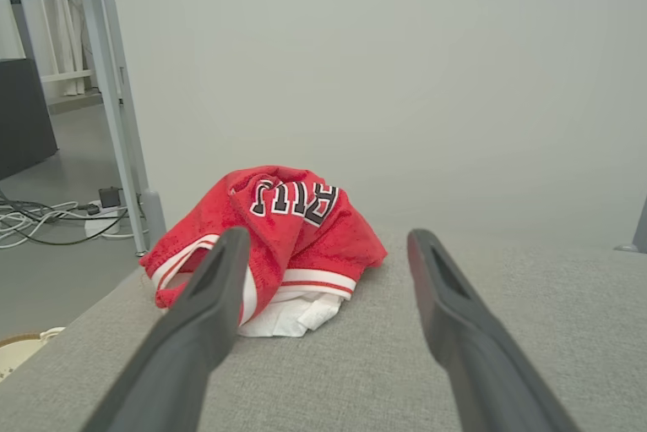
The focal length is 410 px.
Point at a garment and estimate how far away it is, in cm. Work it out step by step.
Pixel: (316, 244)
Endpoints: (202, 199), (324, 321)
Apparent span = √((324 − 202)² + (321 − 199)²) = 173 px
Physical span ≈ 14.1 cm
Distance = focal length × physical span ÷ apparent span = 410 × 14.1 ÷ 173 = 33.4 cm
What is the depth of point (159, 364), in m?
0.068
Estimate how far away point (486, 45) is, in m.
0.631
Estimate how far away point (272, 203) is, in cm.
29.9
